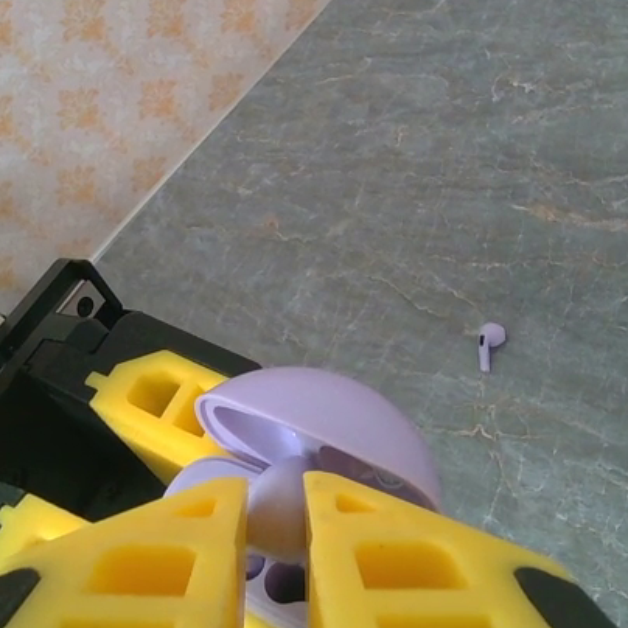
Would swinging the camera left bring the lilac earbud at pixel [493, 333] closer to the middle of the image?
no
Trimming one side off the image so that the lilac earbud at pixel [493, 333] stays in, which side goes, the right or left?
left
